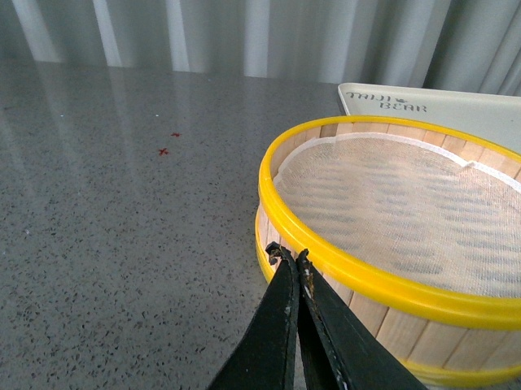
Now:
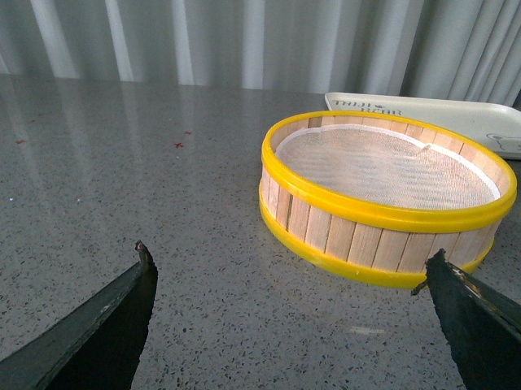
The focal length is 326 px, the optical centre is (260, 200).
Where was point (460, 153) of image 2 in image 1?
[516, 177]
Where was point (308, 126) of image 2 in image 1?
[320, 135]
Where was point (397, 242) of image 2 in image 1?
[449, 337]
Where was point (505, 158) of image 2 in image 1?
out of view
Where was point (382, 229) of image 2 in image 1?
[428, 320]
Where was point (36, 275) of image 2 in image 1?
out of view
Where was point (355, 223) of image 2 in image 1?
[387, 307]
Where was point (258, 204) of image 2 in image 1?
[254, 240]
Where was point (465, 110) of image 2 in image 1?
[498, 105]
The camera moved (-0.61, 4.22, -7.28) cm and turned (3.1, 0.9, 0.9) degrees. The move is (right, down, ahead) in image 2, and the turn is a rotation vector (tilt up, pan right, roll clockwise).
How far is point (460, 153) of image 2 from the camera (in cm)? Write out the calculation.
In image 1: (516, 177)
Lens distortion: small
With the camera's turn undone = (516, 177) rotated by (-3.1, -0.9, -0.9) degrees = (507, 191)
Disparity in x = 507 - 460 = 47 px
Pixels from centre = 507 - 260 = 247 px
Depth = (focal length × move right - pixels from centre × move ahead) / disparity = (326 × (-0.61) - 247 × (-7.28)) / 47 = (-198.86 - (-1798.16)) / 47 = 1599.3 / 47 = 34.0 cm
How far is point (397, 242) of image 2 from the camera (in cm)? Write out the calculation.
In image 1: (449, 337)
Lens distortion: small
With the camera's turn undone = (449, 337) rotated by (-3.1, -0.9, -0.9) degrees = (449, 354)
Disparity in y = 354 - 242 = 112 px
Pixels from centre = 354 - 200 = 154 px
Depth = (focal length × move down - pixels from centre × move ahead) / disparity = (326 × 4.22 - 154 × (-7.28)) / 112 = (1375.72 - (-1121.12)) / 112 = 2496.84 / 112 = 22.3 cm
